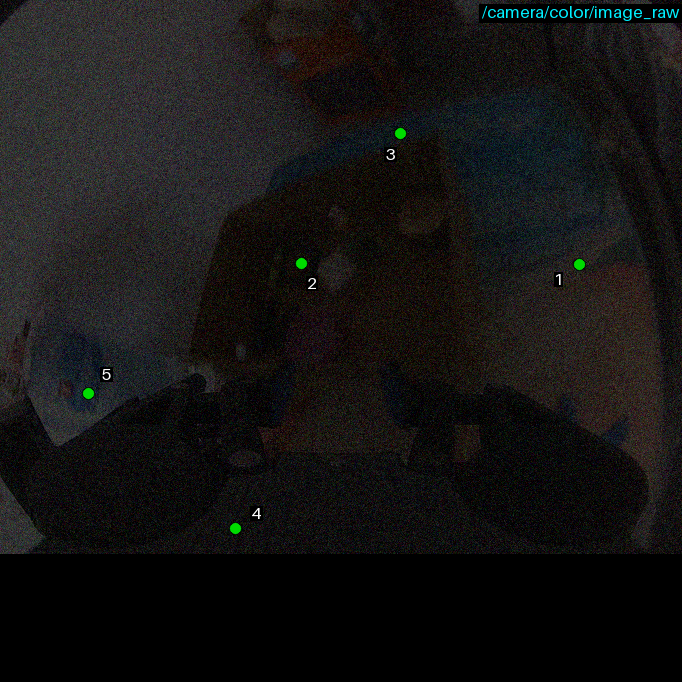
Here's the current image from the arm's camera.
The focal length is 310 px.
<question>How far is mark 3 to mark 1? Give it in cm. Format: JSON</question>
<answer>{"answer_cm": 33.7}</answer>
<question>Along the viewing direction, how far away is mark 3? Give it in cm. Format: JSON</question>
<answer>{"answer_cm": 45.7}</answer>
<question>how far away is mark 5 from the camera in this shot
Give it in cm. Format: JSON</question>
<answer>{"answer_cm": 45.1}</answer>
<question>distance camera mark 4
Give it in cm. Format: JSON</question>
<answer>{"answer_cm": 3.7}</answer>
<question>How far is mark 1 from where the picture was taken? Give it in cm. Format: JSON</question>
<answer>{"answer_cm": 24.9}</answer>
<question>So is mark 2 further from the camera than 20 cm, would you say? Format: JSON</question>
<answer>{"answer": true}</answer>
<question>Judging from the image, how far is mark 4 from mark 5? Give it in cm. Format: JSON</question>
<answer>{"answer_cm": 64.9}</answer>
